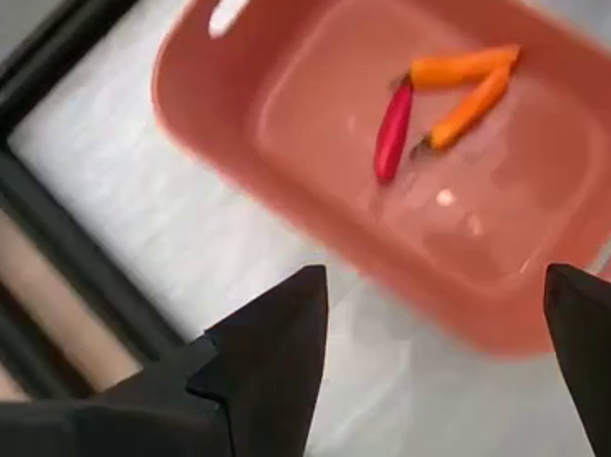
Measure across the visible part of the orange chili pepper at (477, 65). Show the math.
Physical size: about 5.4 cm
Edges: (410, 76), (515, 60)
Apparent size = sqrt((515 - 410)^2 + (76 - 60)^2) = 106 px
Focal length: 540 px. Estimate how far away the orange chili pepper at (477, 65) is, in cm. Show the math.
Depth = focal length * physical size / apparent size = 540 * 5.4 / 106 = 27.5 cm
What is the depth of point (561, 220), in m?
0.275
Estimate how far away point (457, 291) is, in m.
0.270
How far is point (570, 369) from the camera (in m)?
0.096
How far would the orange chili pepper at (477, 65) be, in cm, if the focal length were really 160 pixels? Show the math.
Depth = focal length * physical size / apparent size = 160 * 5.4 / 106 = 8.2 cm
